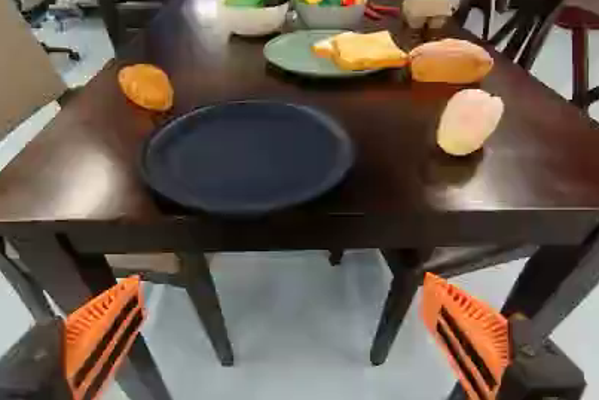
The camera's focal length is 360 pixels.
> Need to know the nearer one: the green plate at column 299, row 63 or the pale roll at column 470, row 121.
The pale roll is closest.
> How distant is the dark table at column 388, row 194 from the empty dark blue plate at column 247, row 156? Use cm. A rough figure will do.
Around 17 cm, point to point.
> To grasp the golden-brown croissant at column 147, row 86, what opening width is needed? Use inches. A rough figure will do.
Approximately 3 in.
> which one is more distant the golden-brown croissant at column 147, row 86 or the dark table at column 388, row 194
The golden-brown croissant is further.
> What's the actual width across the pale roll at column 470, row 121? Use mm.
It measures about 61 mm.
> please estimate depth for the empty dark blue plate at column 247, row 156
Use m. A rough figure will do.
It's roughly 0.42 m from the lens.
